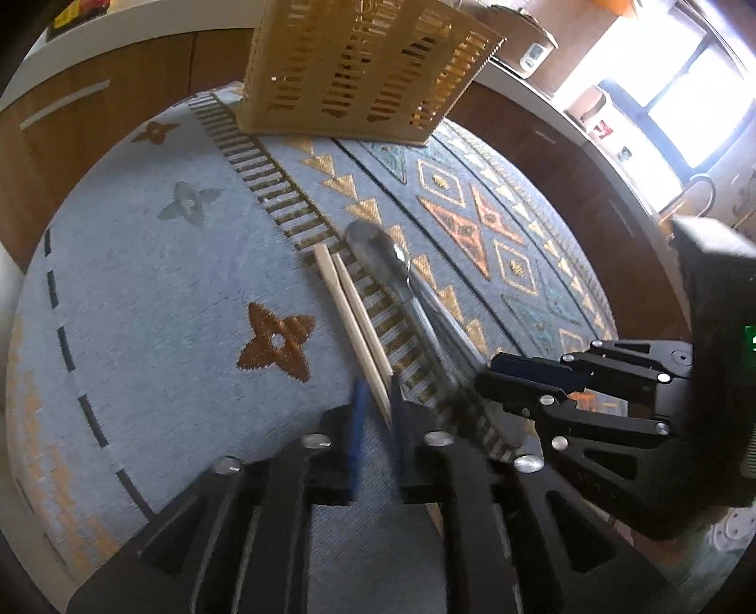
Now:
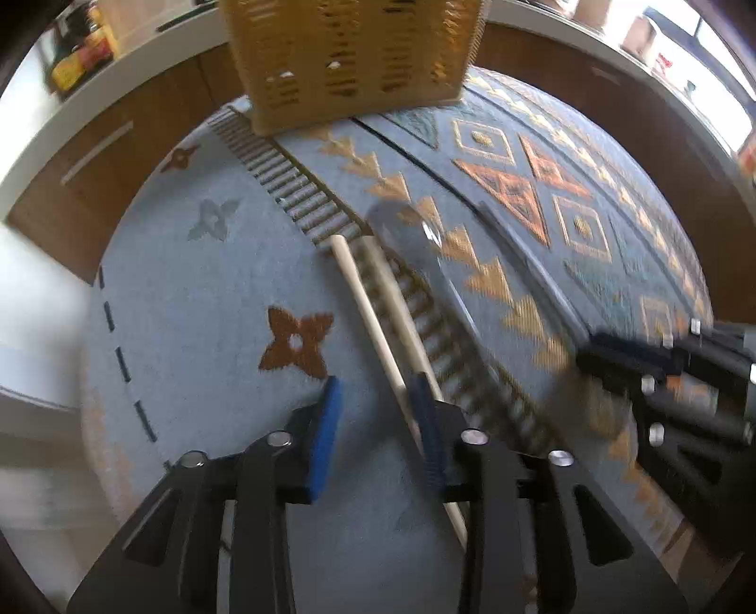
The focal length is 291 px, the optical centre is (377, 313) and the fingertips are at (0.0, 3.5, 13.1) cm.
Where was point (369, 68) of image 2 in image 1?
[365, 96]
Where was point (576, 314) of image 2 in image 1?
[510, 336]
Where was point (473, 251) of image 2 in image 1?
[432, 277]
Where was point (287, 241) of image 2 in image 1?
[269, 240]
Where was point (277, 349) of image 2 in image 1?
[258, 347]
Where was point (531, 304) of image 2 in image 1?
[477, 326]
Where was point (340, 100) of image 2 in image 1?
[328, 118]
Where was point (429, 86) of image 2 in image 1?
[405, 126]
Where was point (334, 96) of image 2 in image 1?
[324, 112]
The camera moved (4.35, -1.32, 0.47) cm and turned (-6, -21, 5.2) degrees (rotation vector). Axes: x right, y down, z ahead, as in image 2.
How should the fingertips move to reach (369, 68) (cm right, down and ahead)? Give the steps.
In image 1: (365, 96)
Lens distortion: too large to triangulate
Depth by eye ~ 15.4 cm
Right of the camera ~ -0.6 cm
Down from the camera ~ -17.6 cm
From the fingertips = (right, down, depth) - fingertips = (-0.6, -17.6, 15.4) - (0.0, 3.5, 13.1) = (-0.6, -21.1, 2.3) cm
If I closed now, would that point be between the fingertips? no
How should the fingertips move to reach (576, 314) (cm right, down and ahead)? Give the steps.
In image 1: (510, 336)
Lens distortion: too large to triangulate
Depth by eye ~ 14.4 cm
Right of the camera ~ 11.9 cm
Down from the camera ~ 0.1 cm
From the fingertips = (right, down, depth) - fingertips = (11.9, 0.1, 14.4) - (0.0, 3.5, 13.1) = (11.9, -3.4, 1.3) cm
If I closed now, would that point be between the fingertips? no
